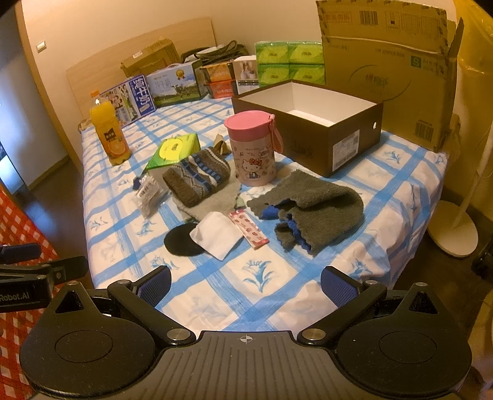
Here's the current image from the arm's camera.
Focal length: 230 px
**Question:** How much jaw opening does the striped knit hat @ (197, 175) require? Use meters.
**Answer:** Best guess: 0.09 m.

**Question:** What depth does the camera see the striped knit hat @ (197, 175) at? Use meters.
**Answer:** It's 0.46 m away.

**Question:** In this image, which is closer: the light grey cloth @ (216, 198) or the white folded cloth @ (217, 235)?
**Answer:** The closer one is the white folded cloth.

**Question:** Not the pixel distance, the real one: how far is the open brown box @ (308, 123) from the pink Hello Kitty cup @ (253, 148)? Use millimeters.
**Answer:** Close to 120 mm.

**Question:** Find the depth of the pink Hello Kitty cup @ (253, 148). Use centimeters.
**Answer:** About 43 cm from the camera.

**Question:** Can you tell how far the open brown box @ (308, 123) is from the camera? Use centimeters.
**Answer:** About 41 cm.

